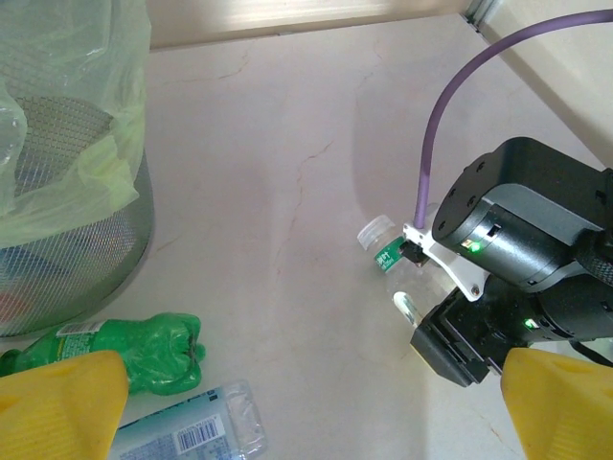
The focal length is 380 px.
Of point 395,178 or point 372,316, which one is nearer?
point 372,316

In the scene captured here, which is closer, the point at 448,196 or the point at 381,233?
the point at 448,196

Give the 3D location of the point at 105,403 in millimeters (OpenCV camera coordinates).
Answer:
(-47, 40, 86)

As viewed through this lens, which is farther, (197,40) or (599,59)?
(599,59)

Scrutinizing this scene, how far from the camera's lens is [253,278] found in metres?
0.380

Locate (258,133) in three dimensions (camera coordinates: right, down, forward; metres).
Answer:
(-0.062, -0.120, 0.474)

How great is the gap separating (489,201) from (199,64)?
0.458 meters

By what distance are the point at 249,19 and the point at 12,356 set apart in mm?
516

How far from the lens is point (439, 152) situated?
523 millimetres

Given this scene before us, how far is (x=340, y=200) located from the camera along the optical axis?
0.449 m

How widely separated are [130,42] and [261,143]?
289 millimetres

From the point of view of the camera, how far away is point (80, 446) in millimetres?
78

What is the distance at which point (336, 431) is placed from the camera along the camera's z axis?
32.7 centimetres

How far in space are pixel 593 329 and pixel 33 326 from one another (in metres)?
0.384

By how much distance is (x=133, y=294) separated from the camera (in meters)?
0.349

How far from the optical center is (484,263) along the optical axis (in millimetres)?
202

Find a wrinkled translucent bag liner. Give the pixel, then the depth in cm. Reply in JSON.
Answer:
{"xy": [86, 144], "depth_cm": 18.3}

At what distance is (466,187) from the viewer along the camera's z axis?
21.2cm
